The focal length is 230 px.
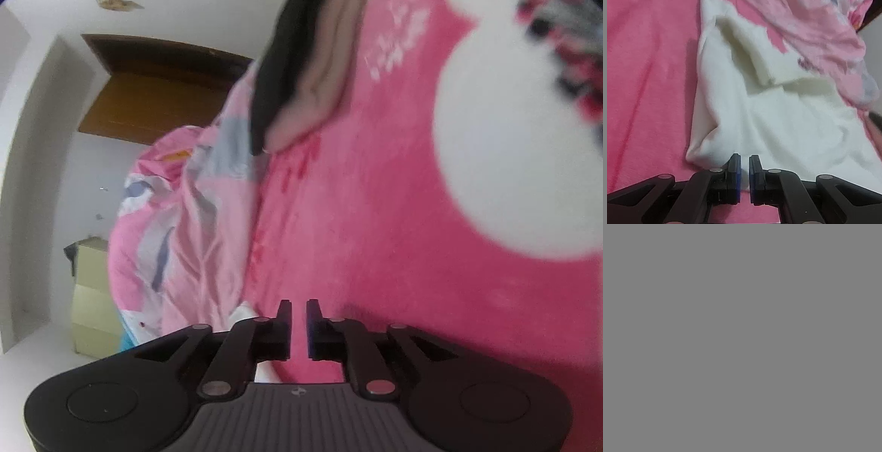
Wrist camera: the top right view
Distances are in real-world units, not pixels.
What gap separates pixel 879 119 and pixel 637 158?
0.864 meters

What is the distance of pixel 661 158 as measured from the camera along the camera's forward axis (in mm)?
122

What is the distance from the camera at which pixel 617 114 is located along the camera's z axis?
11.4cm

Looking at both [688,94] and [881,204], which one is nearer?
[881,204]

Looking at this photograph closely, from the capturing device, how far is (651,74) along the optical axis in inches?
6.04

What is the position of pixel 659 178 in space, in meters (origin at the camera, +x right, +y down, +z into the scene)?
(-0.035, 0.028, 0.091)

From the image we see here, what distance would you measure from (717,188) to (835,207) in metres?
0.049

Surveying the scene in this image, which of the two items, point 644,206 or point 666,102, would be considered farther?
point 666,102

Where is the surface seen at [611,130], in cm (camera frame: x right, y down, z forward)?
(-6.8, 1.0, 10.6)

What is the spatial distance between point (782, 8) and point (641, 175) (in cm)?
58.8

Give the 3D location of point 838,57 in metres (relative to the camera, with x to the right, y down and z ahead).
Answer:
(0.293, -0.168, 0.679)

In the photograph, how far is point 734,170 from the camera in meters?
0.110

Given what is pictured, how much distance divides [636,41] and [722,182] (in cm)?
12.6

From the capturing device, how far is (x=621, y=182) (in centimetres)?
9.6

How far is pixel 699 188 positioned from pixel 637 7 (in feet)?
0.589

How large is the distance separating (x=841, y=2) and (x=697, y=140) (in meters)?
0.913

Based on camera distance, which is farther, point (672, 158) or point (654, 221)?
point (672, 158)

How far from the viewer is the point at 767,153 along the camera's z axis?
0.180m

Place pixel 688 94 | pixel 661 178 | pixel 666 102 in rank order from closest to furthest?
pixel 661 178 < pixel 666 102 < pixel 688 94

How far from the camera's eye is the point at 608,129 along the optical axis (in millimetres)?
105

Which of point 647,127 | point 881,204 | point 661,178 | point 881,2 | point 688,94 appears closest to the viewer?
point 881,204

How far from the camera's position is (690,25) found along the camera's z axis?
24.8 cm

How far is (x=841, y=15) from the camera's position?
708 millimetres
